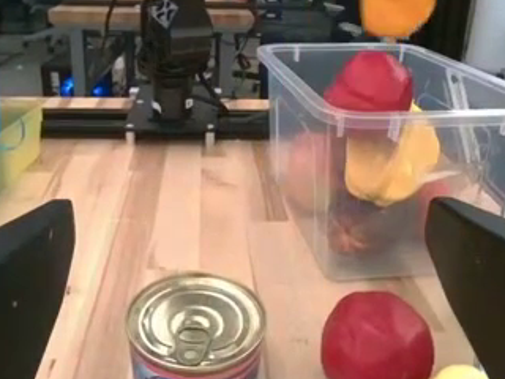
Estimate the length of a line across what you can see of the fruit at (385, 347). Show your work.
Real size ≈ 6.2 cm
Edge pixels: (322, 347), (433, 347)
Apparent size = 433 - 322 = 111 px
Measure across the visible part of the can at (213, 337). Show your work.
Real size ≈ 7.8 cm
Edge pixels: (128, 337), (262, 337)
Apparent size = 262 - 128 = 134 px
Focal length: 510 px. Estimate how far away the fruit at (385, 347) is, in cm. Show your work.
Depth = focal length × real size / apparent size = 510 × 6.2 / 111 = 28.5 cm
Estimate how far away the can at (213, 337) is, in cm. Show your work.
Depth = focal length × real size / apparent size = 510 × 7.8 / 134 = 29.7 cm
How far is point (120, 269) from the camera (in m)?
0.426
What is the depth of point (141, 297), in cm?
32.2
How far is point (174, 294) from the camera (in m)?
0.325
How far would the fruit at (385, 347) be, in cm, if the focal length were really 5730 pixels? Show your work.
Depth = focal length × real size / apparent size = 5730 × 6.2 / 111 = 320.1 cm
